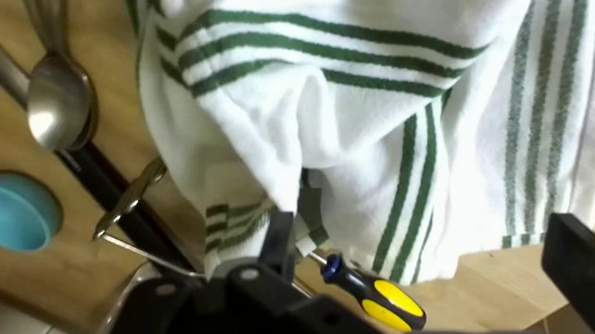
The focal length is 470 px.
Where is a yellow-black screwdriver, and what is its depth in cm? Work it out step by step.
Location: (378, 294)
Opposite edges: (320, 264), (424, 323)
Apparent span = sqrt((424 - 320)**2 + (323 - 264)**2) = 120 px
Actual span ~ 9.6 cm
Distance = focal length * actual span / apparent span = 470 * 9.6 / 120 = 37.6 cm
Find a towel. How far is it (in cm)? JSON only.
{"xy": [462, 135], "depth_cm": 22.3}
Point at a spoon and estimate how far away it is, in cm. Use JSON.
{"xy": [61, 100], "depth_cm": 28.7}
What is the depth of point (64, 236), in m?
0.411
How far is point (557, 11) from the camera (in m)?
0.204
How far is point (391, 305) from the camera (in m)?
0.358
